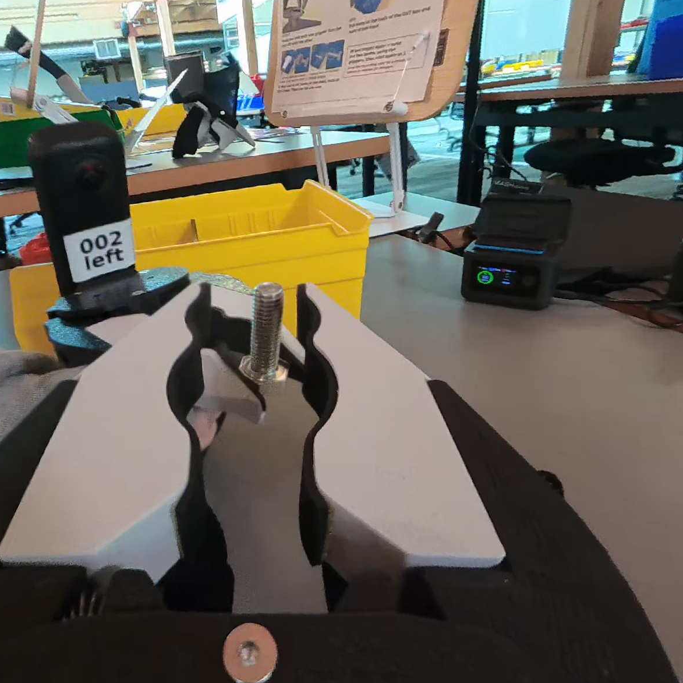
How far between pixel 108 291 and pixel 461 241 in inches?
22.58

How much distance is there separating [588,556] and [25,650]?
0.233 feet

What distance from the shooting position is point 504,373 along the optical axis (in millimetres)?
370

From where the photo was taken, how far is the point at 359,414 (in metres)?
0.089

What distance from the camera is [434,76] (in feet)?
1.980

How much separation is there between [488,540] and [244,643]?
0.120 feet

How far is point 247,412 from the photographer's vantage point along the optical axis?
14.8 centimetres

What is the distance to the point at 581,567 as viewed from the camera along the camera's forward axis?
70mm

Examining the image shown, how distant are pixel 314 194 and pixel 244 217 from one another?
8.6 cm

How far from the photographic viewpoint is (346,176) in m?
4.506

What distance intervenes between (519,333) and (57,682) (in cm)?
41.7

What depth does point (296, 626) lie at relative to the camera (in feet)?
0.175

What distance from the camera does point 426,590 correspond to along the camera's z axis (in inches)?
2.56

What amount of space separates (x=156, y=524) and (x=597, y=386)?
0.347 meters

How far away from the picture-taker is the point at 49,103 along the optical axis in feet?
2.209

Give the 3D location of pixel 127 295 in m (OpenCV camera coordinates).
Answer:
(-0.108, -0.023, 0.219)

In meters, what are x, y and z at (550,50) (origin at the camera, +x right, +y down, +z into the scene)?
(1.685, -2.455, 4.264)

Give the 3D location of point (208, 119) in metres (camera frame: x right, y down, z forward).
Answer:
(-0.266, -0.437, 0.875)
